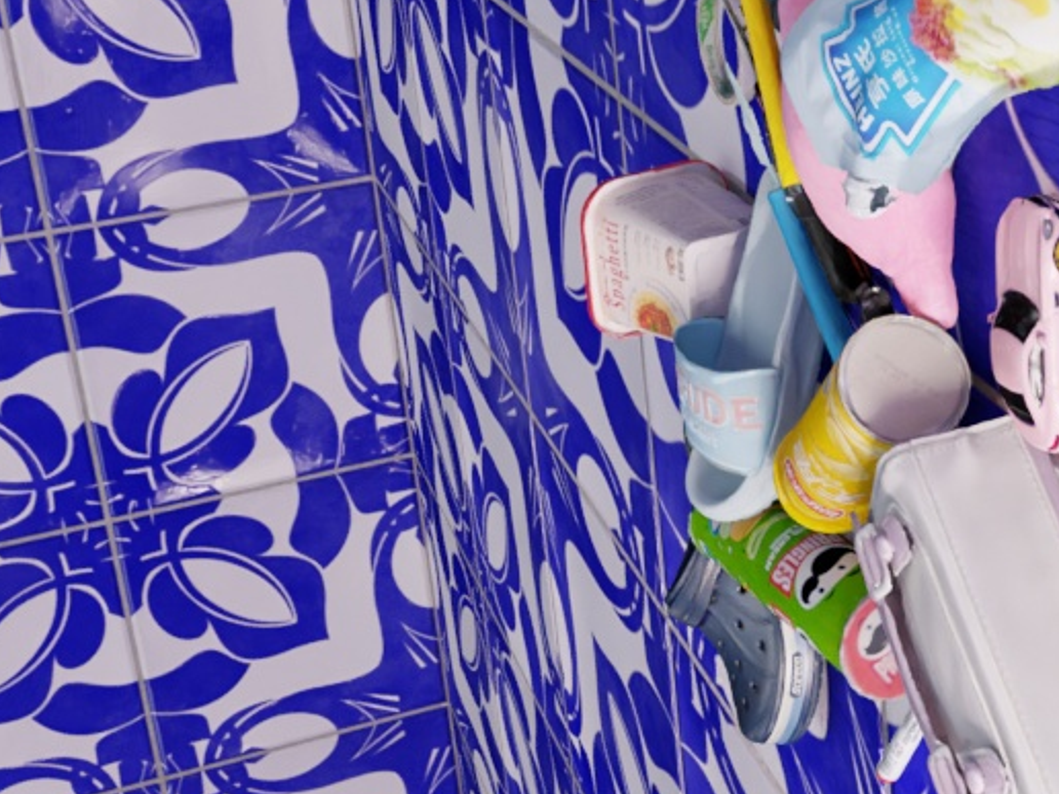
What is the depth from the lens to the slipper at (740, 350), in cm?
117.7
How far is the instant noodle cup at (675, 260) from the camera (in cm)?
127.9
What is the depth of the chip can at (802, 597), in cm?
117.9
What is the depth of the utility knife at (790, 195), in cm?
109.9
